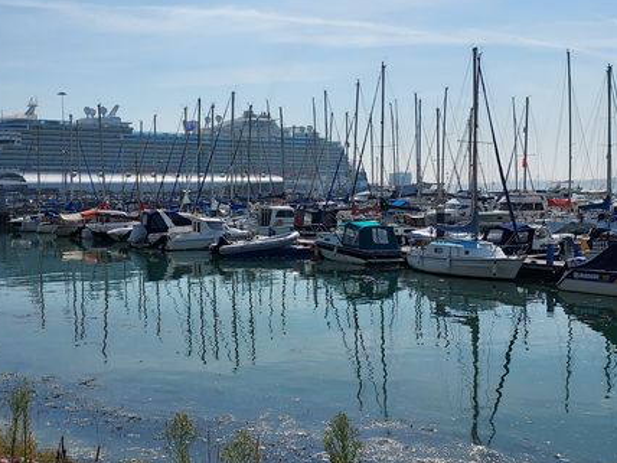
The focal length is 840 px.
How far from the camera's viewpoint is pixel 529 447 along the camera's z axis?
10.8 meters

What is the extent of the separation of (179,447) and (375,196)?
50667mm

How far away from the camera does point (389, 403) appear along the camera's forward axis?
13.0 metres

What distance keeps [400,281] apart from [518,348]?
1135 cm

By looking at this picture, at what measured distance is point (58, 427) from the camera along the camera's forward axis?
11.0m

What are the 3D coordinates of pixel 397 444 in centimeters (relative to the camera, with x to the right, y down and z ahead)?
(110, 268, 1074)

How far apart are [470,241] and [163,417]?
19420 mm

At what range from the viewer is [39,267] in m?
34.5

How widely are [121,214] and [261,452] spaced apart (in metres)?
42.4

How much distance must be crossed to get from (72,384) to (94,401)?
1.34m

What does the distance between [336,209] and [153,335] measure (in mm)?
28591

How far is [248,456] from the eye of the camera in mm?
7553

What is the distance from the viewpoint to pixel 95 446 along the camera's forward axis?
10192 mm

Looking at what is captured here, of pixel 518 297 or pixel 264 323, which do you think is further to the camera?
pixel 518 297

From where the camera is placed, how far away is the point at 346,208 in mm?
48136

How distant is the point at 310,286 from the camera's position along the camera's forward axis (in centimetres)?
2827

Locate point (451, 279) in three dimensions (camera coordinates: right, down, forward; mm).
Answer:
(4834, 1614, 29223)

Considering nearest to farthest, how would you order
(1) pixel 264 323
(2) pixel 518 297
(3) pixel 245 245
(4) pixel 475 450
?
1. (4) pixel 475 450
2. (1) pixel 264 323
3. (2) pixel 518 297
4. (3) pixel 245 245

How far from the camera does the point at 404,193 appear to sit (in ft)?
219

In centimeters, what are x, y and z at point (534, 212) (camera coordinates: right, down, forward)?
(1241, -104, 4804)

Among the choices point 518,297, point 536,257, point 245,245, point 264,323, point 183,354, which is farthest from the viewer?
point 245,245

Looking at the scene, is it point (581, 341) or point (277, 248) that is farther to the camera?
point (277, 248)

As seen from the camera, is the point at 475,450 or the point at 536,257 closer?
the point at 475,450
